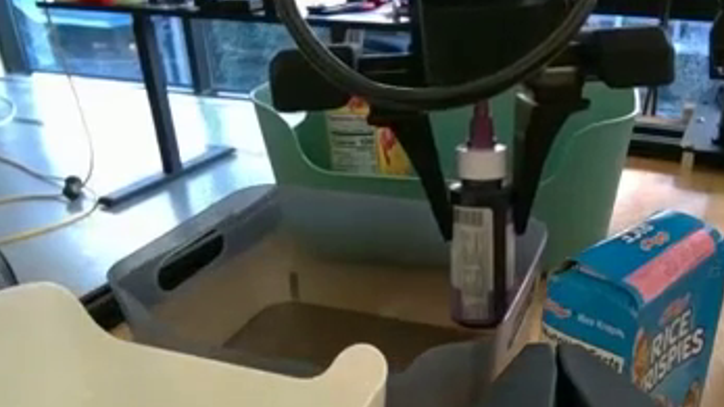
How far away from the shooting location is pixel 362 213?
433 millimetres

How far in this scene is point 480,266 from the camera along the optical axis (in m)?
0.336

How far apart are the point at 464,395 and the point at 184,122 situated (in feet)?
12.063

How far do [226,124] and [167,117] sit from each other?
0.691 metres

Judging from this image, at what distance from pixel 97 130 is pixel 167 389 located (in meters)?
3.664

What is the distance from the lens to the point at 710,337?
25.7 centimetres

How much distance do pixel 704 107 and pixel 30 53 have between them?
436.7 cm

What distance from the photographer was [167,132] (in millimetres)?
3098

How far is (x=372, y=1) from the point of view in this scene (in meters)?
2.295

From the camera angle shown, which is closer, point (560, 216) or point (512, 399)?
point (512, 399)

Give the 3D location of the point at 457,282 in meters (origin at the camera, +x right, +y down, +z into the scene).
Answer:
(0.050, 0.041, 0.342)

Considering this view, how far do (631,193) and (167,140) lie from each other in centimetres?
272.1

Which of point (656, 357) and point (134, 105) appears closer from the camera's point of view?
point (656, 357)

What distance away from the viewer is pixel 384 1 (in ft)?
7.523

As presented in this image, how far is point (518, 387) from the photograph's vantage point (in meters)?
0.083

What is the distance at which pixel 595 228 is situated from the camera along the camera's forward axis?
1.504ft

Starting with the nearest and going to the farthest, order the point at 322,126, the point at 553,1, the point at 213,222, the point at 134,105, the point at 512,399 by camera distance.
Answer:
the point at 512,399 → the point at 553,1 → the point at 213,222 → the point at 322,126 → the point at 134,105

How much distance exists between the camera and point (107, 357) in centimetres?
33.7

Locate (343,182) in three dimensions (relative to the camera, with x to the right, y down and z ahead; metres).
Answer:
(-0.011, -0.014, 0.474)

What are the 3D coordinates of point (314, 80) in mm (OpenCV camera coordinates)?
(-19, -54, 311)

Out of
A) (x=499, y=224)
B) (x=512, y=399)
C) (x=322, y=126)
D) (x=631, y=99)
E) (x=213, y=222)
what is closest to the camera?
(x=512, y=399)

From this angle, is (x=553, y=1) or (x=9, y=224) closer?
(x=553, y=1)

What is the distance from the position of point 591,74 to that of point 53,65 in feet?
14.998
